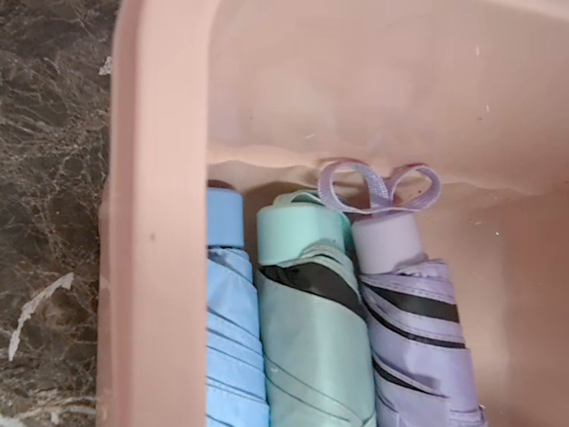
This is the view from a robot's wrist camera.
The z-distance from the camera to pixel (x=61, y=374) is 18.5 cm.
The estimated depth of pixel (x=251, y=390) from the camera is 18.5 cm.
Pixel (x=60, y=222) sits 19.3 cm from the camera.
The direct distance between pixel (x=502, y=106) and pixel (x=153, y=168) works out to 13.6 cm.
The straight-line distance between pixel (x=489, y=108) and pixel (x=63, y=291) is 16.8 cm.
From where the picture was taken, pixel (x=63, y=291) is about 19.0 cm away.
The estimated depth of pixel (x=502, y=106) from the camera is 17.6 cm.
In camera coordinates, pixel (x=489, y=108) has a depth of 17.7 cm.
